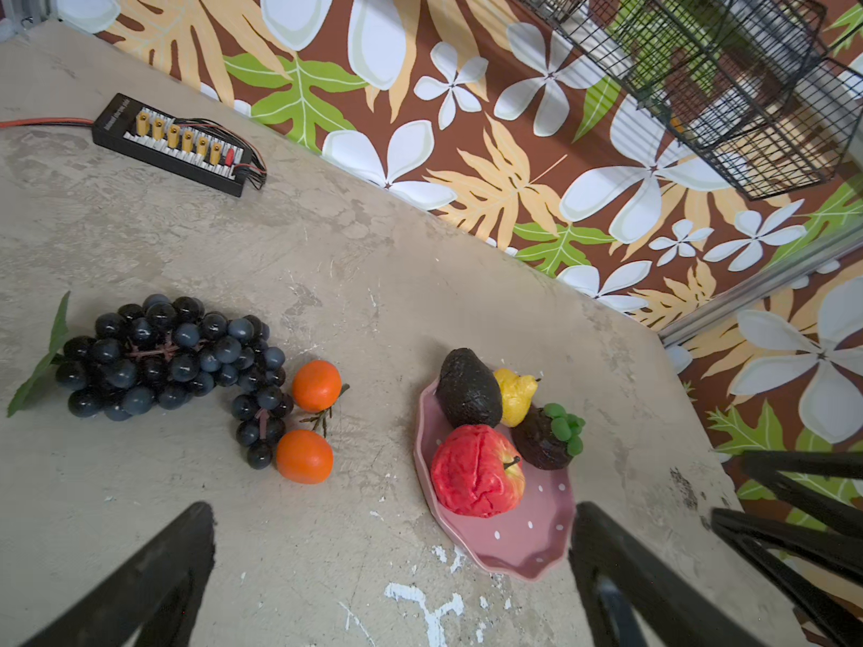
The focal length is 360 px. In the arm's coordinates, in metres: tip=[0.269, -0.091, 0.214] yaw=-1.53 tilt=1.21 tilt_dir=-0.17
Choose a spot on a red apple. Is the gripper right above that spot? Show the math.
Red apple: at (476, 466)
Going straight down, the gripper lands at: (236, 599)
Gap right in the picture ≈ 0.147 m
Gap up in the picture ≈ 0.078 m
Picture right, in the arm's axes = (cos(yaw), sin(yaw)) = (cos(-1.53), sin(-1.53)) = (0.041, -0.999)
Picture up, in the arm's axes = (-sin(yaw), cos(yaw)) = (0.999, 0.041)
Move = gap right * picture right + gap up * picture up = 0.147 * (0.041, -0.999) + 0.078 * (0.999, 0.041) = (0.084, -0.144) m
Goal = tip + move = (0.269, -0.091) + (0.084, -0.144) = (0.353, -0.235) m
Length of the move = sqrt(0.084^2 + (-0.144)^2) = 0.167 m
Lined up (within 0.02 m)? 0.167 >= 0.02, so no
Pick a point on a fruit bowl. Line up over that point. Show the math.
Fruit bowl: at (515, 542)
Going straight down, the gripper lands at: (236, 599)
Gap right in the picture ≈ 0.237 m
Gap up in the picture ≈ 0.044 m
Picture right, in the arm's axes = (cos(yaw), sin(yaw)) = (cos(-1.53), sin(-1.53)) = (0.041, -0.999)
Picture up, in the arm's axes = (-sin(yaw), cos(yaw)) = (0.999, 0.041)
Move = gap right * picture right + gap up * picture up = 0.237 * (0.041, -0.999) + 0.044 * (0.999, 0.041) = (0.054, -0.235) m
Goal = tip + move = (0.269, -0.091) + (0.054, -0.235) = (0.323, -0.326) m
Length of the move = sqrt(0.054^2 + (-0.235)^2) = 0.241 m
Lined up before the move (within 0.02 m)? 0.241 >= 0.02, so no
